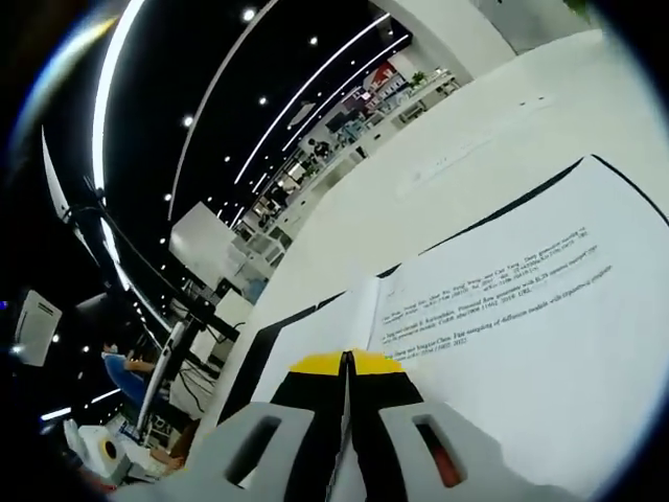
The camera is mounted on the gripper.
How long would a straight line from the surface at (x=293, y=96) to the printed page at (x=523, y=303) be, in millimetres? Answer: about 5286 mm
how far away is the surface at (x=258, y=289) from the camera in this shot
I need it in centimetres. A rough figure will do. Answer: about 367 cm
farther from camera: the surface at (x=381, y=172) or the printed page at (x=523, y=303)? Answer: the surface at (x=381, y=172)
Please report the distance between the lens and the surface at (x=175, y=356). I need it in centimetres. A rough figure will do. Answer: about 29 cm
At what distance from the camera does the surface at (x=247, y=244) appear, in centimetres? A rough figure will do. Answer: about 318 cm
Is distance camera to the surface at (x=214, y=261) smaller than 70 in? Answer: no
